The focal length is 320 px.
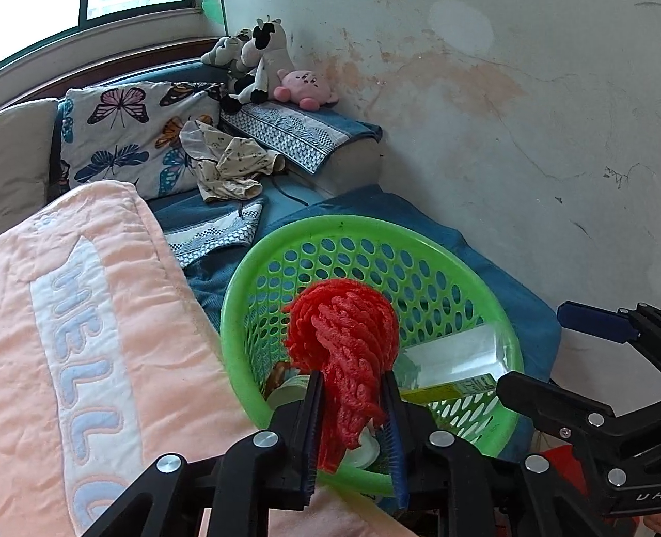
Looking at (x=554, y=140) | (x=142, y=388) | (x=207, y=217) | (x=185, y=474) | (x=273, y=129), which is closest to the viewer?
(x=185, y=474)

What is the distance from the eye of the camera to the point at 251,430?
17.8cm

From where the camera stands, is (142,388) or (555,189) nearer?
(142,388)

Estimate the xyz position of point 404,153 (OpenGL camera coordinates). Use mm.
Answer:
(223, 361, -922)

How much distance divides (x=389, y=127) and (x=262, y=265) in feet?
2.687

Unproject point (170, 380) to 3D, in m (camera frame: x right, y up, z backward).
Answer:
(-0.115, -0.076, -0.195)

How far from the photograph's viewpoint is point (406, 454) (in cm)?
6.8

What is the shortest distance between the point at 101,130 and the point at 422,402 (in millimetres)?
1113

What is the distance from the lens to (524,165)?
66.6cm

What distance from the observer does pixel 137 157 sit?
83.5cm

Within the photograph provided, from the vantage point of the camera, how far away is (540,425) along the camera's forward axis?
0.093 m

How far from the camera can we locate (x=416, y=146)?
2.887ft

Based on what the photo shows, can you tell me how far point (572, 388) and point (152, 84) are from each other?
67.69 inches

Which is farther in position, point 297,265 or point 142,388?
point 297,265

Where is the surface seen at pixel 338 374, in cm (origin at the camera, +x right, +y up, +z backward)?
(0.3, -3.8, -10.9)

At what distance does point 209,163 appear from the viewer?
0.893 metres

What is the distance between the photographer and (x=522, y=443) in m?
0.470

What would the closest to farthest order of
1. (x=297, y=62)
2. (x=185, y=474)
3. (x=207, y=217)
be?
1. (x=185, y=474)
2. (x=207, y=217)
3. (x=297, y=62)

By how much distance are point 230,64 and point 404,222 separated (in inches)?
36.67

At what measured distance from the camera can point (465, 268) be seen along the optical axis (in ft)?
1.064

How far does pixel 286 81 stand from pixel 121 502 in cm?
115.5

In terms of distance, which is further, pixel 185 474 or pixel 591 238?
pixel 591 238

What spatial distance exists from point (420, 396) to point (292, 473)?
0.239 m
